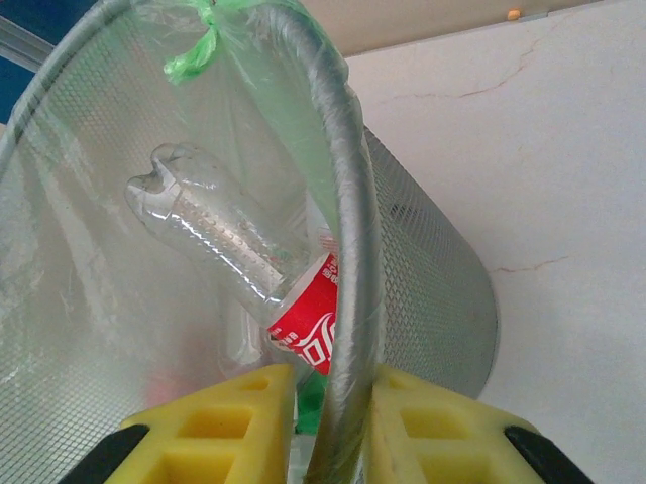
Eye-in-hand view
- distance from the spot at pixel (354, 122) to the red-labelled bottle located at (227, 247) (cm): 17
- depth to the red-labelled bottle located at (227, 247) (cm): 25
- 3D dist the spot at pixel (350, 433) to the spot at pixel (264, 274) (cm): 17
